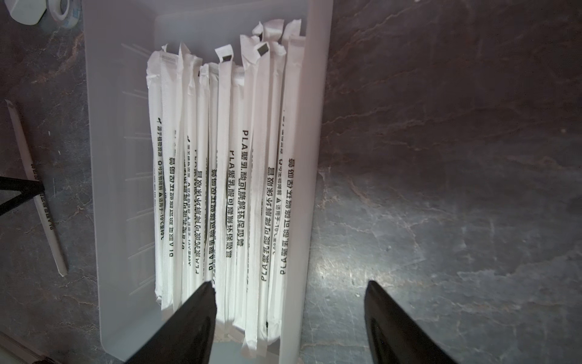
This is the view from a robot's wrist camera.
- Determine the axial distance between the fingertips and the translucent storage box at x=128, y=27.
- roughly 14.9 centimeters
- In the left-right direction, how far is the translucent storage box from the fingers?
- left: 14.0 centimeters
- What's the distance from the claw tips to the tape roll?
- roughly 36.1 centimeters
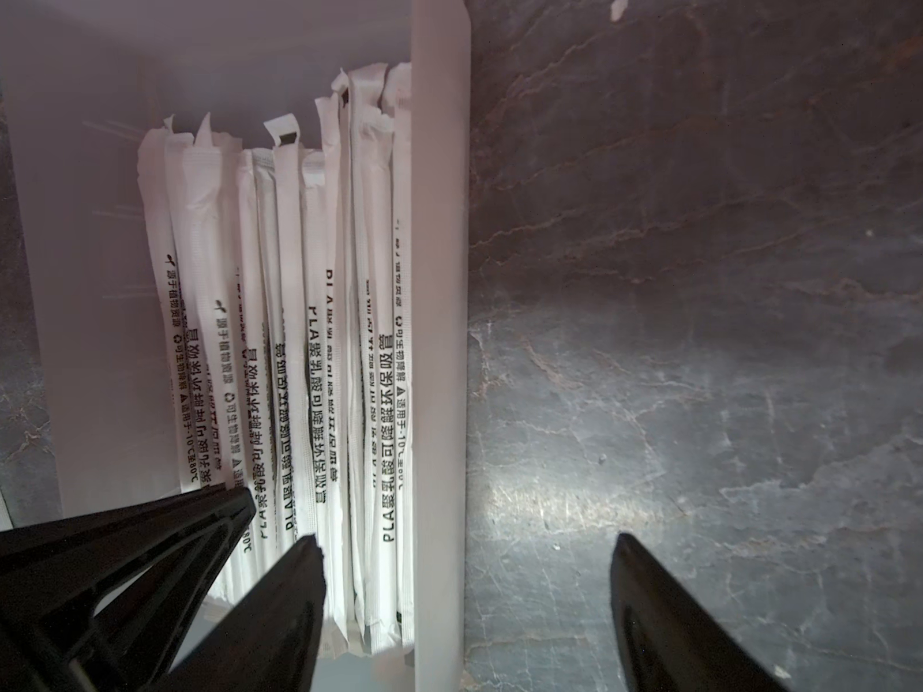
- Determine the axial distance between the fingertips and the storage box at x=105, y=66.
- roughly 15.0 centimeters
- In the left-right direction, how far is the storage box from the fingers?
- left: 16.7 centimeters
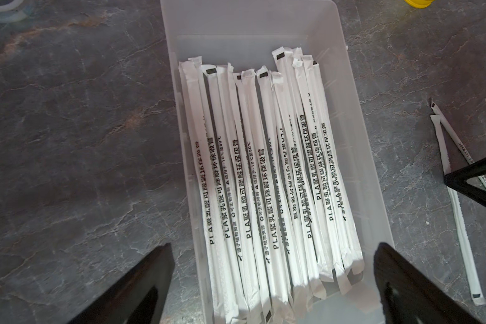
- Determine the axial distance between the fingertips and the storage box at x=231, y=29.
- roughly 19.8 centimeters
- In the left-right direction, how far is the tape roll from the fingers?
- left: 22.0 centimeters
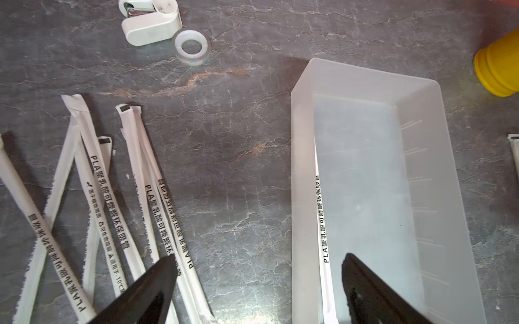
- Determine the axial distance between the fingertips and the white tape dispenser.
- roughly 18.7 centimeters
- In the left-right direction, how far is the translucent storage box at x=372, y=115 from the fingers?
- right: 16.5 centimeters
